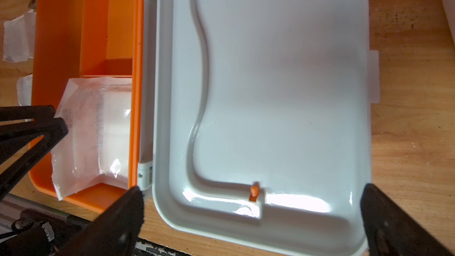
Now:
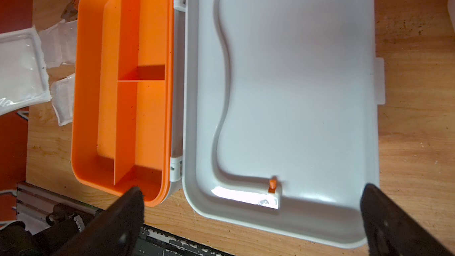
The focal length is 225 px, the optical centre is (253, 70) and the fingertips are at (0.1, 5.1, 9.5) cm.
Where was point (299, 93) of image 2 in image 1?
[284, 90]
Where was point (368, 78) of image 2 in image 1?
[359, 73]
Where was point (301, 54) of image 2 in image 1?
[288, 47]
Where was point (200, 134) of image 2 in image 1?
[174, 136]
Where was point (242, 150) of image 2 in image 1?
[221, 153]
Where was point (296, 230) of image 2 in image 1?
[279, 244]
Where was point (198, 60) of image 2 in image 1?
[172, 53]
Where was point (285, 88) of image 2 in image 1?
[270, 84]
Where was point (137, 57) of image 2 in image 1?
[105, 49]
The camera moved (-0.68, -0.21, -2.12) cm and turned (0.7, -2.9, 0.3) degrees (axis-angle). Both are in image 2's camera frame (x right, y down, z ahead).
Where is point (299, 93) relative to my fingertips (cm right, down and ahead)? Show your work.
Same point in image 1: (284, 90)
Lens distortion: small
Corrected for the turn = (284, 90) rotated by (-0.7, 2.9, -0.3) degrees = (296, 93)
Disparity in x = 296 - 299 = -3 px, too small to triangulate
Depth ≈ 19.5 cm
Right of the camera = (x - centre x) * depth / focal length = (299 - 253) * 19.5 / 225 = 4.0 cm
Down from the camera = (y - centre y) * depth / focal length = (93 - 70) * 19.5 / 225 = 2.0 cm
Offset = (right, down, depth) - fingertips = (4.0, 2.0, 19.5) - (0.1, 5.1, 9.5) = (3.9, -3.1, 10.0) cm
Would the fingertips close on that exact spot? no
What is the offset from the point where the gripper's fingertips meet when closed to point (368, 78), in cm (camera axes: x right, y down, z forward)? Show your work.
Same point in image 1: (359, 73)
Lens distortion: small
Corrected for the turn = (359, 73) rotated by (-0.7, 2.9, -0.3) degrees = (373, 75)
Disparity in x = 373 - 368 = 5 px, too small to triangulate
Depth ≈ 16.4 cm
Right of the camera = (x - centre x) * depth / focal length = (368 - 253) * 16.4 / 225 = 8.4 cm
Down from the camera = (y - centre y) * depth / focal length = (78 - 70) * 16.4 / 225 = 0.6 cm
Offset = (right, down, depth) - fingertips = (8.4, 0.6, 16.4) - (0.1, 5.1, 9.5) = (8.3, -4.5, 6.9) cm
Would the fingertips close on that exact spot? no
